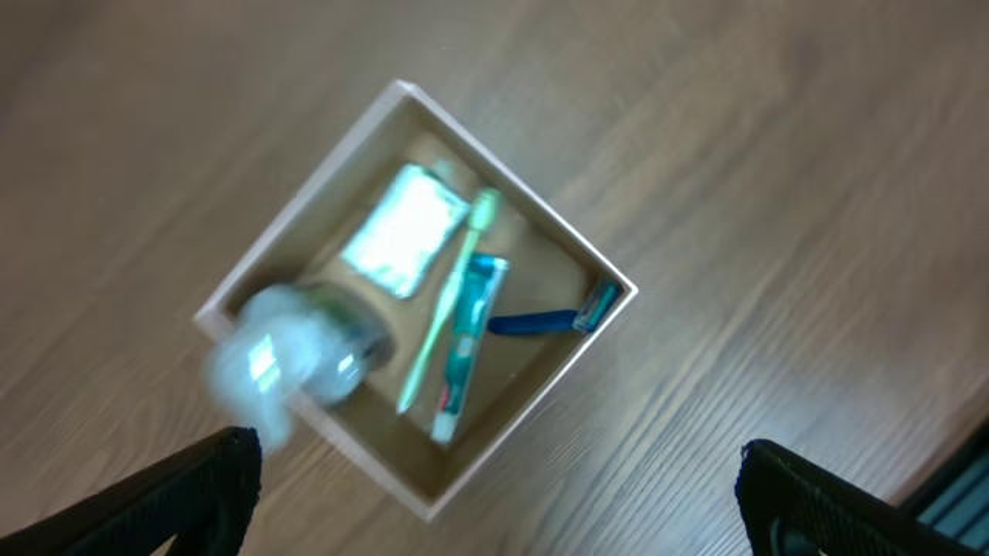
Operator: Work out how the tool tip must move in its own frame to touch the box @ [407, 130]. Measure in millimeters. A rough figure will do. Answer in JSON. Positive means right and down and forward.
Robot: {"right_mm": -63, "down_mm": -11, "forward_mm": 293}
Operator: Is the separation between the toothbrush @ [486, 203] and the tool tip below 130 millimetres? Answer in JSON.
Robot: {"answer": false}
Operator: From the tips of the fingers, how far forward along the approach axis is the teal toothpaste tube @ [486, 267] in millimeters? A rough figure will do. Answer in JSON.
Robot: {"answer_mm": 278}
Operator: State the lateral offset of the teal toothpaste tube with respect to the gripper tips. Measure in millimeters. A rough figure will do. Answer in JSON. Use signs: + is right.
Robot: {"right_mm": -8}
